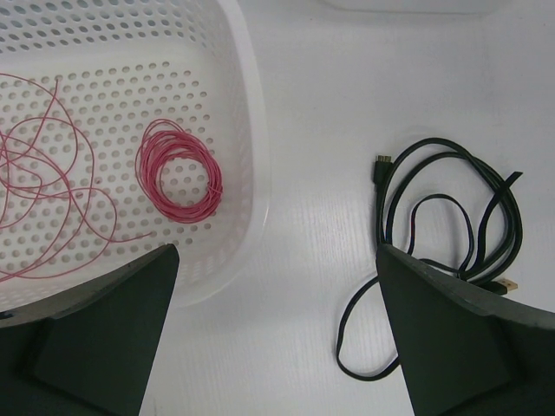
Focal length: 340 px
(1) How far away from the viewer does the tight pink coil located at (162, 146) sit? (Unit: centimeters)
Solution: Roughly 29.5 cm from the viewpoint.
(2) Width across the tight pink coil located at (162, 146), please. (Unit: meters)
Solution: It measures about 0.062 m.
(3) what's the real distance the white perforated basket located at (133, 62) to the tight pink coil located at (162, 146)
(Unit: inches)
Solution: Best guess: 3.3 in.
